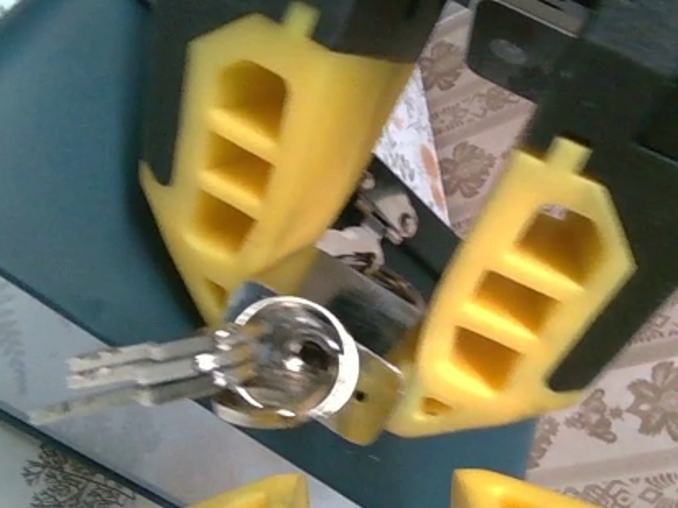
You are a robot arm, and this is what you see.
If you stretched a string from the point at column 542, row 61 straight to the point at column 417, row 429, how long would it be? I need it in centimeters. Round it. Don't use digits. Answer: ten centimetres
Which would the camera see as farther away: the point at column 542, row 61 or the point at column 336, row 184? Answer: the point at column 542, row 61
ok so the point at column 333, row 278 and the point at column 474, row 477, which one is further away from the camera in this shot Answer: the point at column 333, row 278
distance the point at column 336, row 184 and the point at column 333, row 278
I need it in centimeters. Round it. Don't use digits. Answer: two centimetres
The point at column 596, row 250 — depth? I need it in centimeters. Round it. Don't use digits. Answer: eight centimetres
